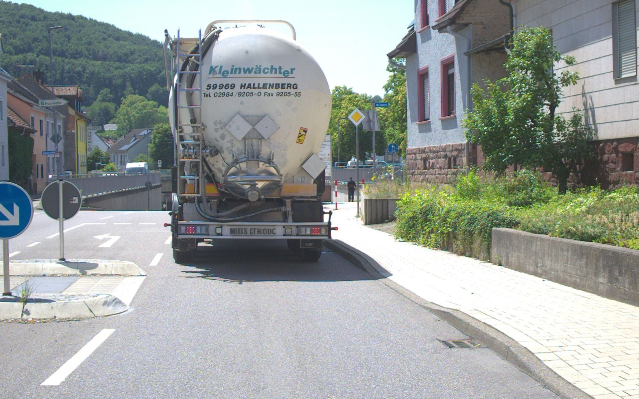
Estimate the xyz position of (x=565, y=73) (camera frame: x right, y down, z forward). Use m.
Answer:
(4.63, -2.25, 21.28)

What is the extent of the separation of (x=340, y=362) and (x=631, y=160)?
11.5 metres

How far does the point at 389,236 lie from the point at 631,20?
7.03 m

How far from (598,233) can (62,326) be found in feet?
20.1

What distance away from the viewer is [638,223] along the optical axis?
13.1 metres

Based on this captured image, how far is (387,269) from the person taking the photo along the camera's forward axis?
1749 cm

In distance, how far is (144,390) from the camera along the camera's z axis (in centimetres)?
797

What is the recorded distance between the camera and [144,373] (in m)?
8.66

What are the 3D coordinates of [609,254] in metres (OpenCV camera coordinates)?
(3.13, 0.63, 12.23)

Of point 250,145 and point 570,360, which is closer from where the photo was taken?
point 570,360

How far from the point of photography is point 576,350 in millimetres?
9115

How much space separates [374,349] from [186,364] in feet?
6.00

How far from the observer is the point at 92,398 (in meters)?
7.62

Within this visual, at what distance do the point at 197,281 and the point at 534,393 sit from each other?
8653 mm

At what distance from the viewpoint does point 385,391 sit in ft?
26.2

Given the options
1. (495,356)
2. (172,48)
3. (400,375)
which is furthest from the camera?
(172,48)

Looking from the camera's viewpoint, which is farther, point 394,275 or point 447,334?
point 394,275

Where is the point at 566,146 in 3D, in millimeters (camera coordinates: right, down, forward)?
(4438, -875, 20324)

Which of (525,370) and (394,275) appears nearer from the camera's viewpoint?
(525,370)

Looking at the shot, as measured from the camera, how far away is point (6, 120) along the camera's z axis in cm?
6961

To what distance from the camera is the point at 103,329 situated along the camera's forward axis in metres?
11.0

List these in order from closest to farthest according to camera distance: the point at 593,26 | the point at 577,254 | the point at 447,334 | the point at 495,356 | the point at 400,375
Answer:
the point at 400,375, the point at 495,356, the point at 447,334, the point at 577,254, the point at 593,26

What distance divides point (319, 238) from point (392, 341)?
641 centimetres
